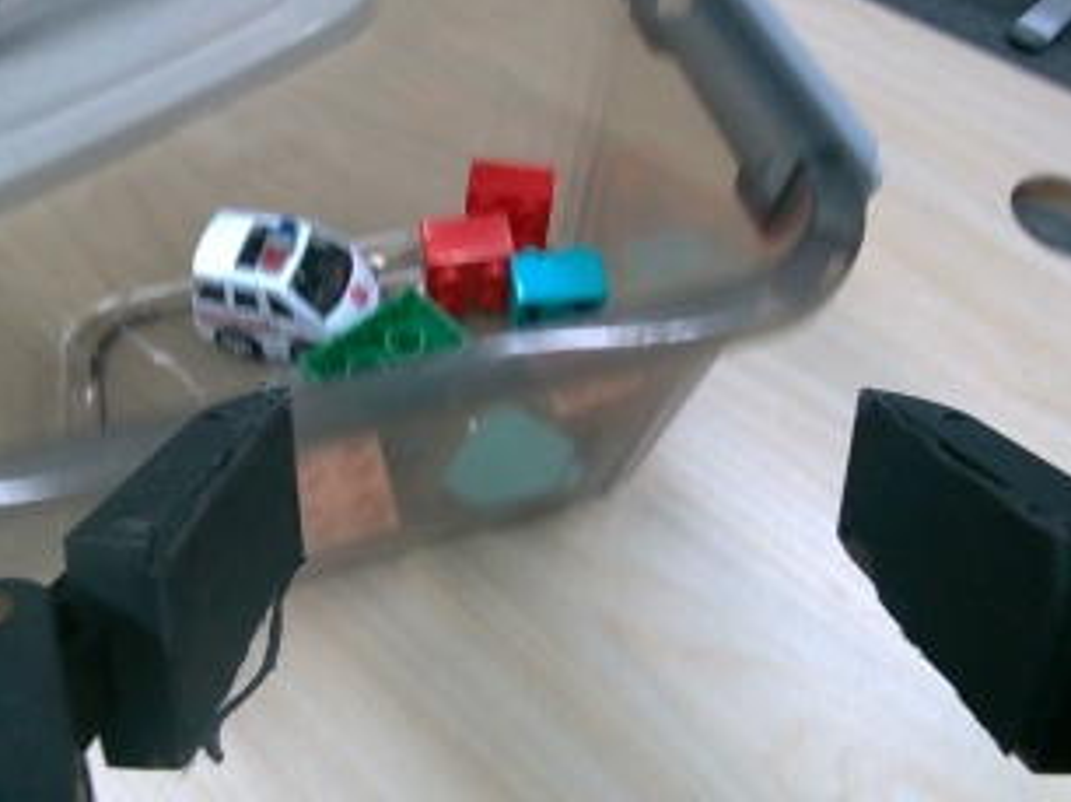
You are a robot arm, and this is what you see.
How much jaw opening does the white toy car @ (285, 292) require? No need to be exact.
6cm

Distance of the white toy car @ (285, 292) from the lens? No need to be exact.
25cm

